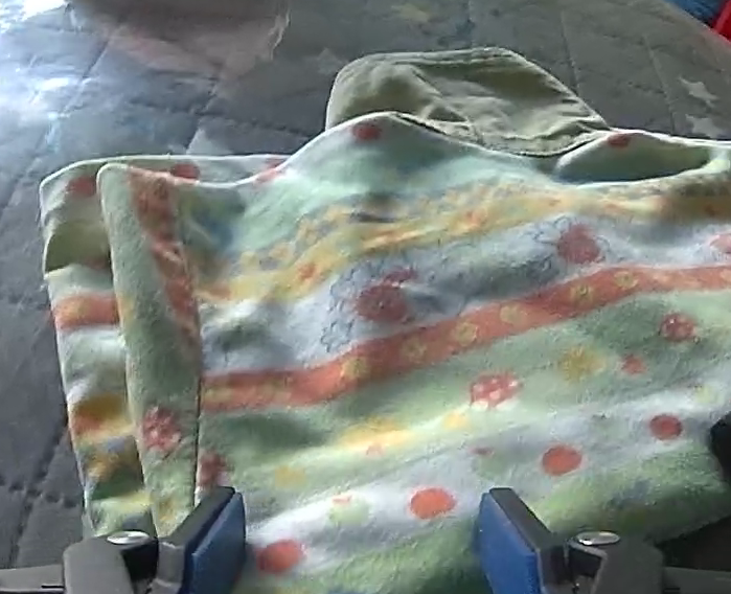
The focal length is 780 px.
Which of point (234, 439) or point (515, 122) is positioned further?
point (515, 122)

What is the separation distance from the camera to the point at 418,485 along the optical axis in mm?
167

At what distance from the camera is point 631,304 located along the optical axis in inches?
8.40

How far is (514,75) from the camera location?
1.026 ft

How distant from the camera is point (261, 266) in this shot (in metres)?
0.217

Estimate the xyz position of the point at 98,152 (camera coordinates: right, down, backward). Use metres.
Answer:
(-0.096, -0.052, -0.265)

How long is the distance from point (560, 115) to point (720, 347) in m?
0.132

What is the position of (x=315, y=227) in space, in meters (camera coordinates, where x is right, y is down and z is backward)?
(-0.014, -0.020, -0.223)

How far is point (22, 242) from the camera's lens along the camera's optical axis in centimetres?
23.1

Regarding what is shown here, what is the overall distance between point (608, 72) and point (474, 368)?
0.775 feet

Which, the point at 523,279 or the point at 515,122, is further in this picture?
the point at 515,122

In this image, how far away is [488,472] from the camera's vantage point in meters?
0.172

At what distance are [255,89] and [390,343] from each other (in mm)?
153

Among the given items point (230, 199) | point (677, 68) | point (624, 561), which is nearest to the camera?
point (624, 561)

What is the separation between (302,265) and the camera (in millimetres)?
215

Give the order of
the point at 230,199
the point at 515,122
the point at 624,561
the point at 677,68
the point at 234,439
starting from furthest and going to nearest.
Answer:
the point at 677,68 > the point at 515,122 > the point at 230,199 > the point at 234,439 > the point at 624,561

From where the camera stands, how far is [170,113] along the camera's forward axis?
0.287 meters

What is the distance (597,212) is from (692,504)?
4.04 inches

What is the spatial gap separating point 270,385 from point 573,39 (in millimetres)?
290

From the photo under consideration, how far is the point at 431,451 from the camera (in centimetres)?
17.5

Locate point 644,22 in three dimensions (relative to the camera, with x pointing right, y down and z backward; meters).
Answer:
(0.169, -0.167, -0.430)

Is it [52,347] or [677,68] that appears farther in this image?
[677,68]

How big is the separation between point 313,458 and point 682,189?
0.181 meters
